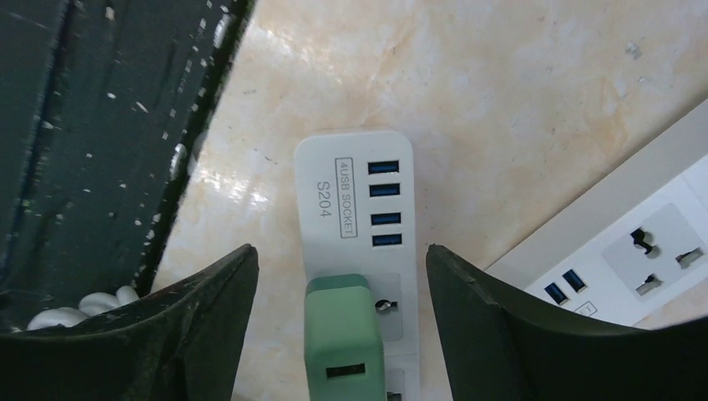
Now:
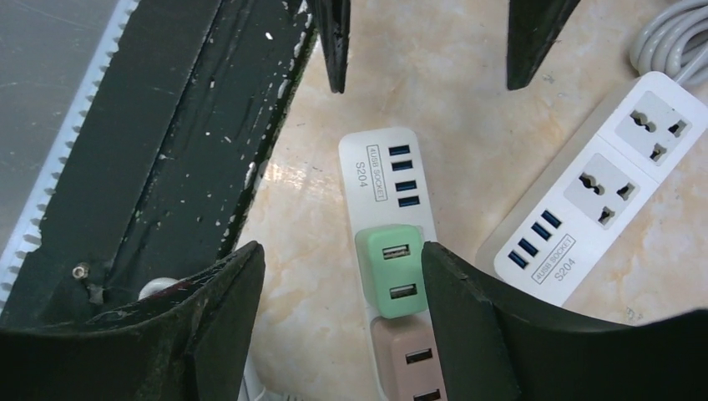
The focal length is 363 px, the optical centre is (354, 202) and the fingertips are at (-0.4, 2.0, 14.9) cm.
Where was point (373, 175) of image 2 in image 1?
[341, 201]
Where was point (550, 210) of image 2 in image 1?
[577, 270]
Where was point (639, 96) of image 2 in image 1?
out of view
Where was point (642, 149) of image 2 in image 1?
out of view
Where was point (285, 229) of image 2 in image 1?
[227, 236]
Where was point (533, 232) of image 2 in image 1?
[545, 293]
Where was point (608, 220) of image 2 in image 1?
[649, 290]
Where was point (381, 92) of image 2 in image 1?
[373, 49]
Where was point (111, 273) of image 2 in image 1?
[5, 275]
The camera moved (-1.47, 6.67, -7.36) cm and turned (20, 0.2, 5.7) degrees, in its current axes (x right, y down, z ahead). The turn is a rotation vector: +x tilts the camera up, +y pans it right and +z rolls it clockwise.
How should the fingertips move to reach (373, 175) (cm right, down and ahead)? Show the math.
Match in image 1: (341, 201)
Lens distortion: small
Without the rotation = (341, 201) rotated by (-20, -0.2, -5.7) degrees = (345, 334)
Shift in y = 334 - 175 = 159 px
Pixels from centre = 334 - 202 = 132 px
Depth = (focal length · move down - pixels from centre · move ahead) / shift = (363 · 6.67 - 132 · (-7.36)) / 159 = (2421.21 - (-971.52)) / 159 = 3392.73 / 159 = 21.3 cm
Right of the camera = (x - centre x) · depth / focal length = (373 - 354) · 21.3 / 363 = 1.1 cm
Down from the camera = (y - centre y) · depth / focal length = (175 - 202) · 21.3 / 363 = -1.6 cm
Offset = (right, down, depth) - fingertips = (1.1, -1.6, 21.3) - (-0.4, 2.0, 14.9) = (1.5, -3.6, 6.4) cm
Is that point where the fingertips would close? no
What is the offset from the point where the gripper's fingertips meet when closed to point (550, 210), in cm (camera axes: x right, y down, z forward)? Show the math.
Match in image 1: (577, 270)
Lens distortion: small
Without the rotation = (577, 270) rotated by (-20, -0.2, -5.7) degrees = (617, 389)
Shift in y = 389 - 210 = 179 px
Pixels from centre = 389 - 202 = 187 px
Depth = (focal length · move down - pixels from centre · move ahead) / shift = (363 · 6.67 - 187 · (-7.36)) / 179 = (2421.21 - (-1376.32)) / 179 = 3797.53 / 179 = 21.2 cm
Right of the camera ≈ 11.6 cm
Down from the camera ≈ 0.4 cm
Offset = (right, down, depth) - fingertips = (11.6, 0.4, 21.2) - (-0.4, 2.0, 14.9) = (12.0, -1.6, 6.3) cm
Is that point where the fingertips would close? no
